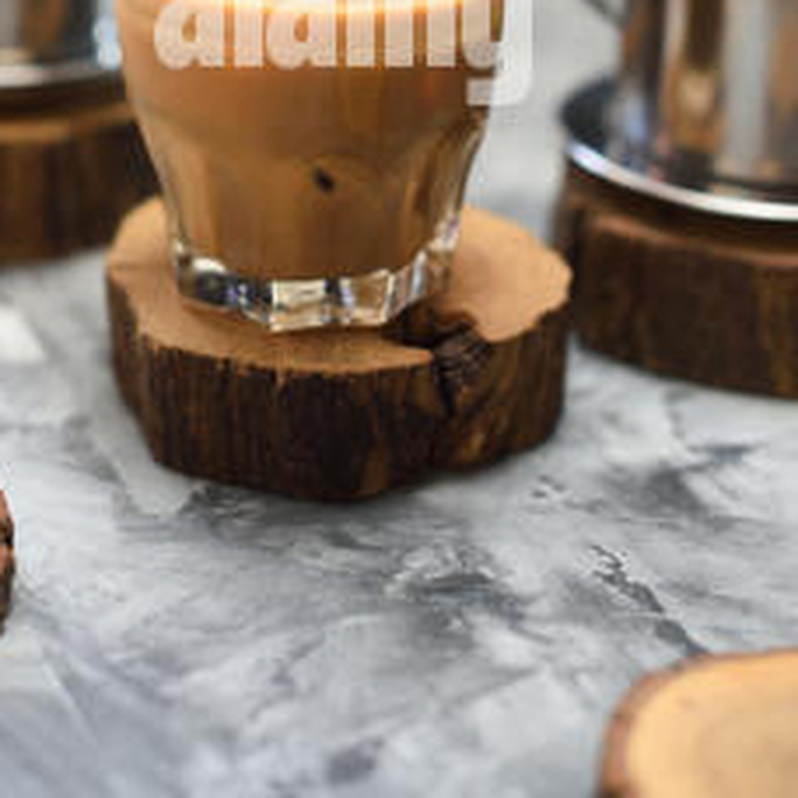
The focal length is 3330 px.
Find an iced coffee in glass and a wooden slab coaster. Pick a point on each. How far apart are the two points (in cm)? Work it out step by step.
Iced coffee in glass: at (313, 57), depth ≈ 68.2 cm
Wooden slab coaster: at (344, 376), depth ≈ 69.0 cm
Gap across the image ≈ 6.6 cm
Depth gap = 69.0 - 68.2 = 0.8 cm
Straight-line distance = √(gap across the image² + depth gap²) = √(6.6² + 0.8²) = 6.6 cm
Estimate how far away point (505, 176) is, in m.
0.861
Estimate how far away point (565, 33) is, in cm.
95.8
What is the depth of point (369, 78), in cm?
68.5
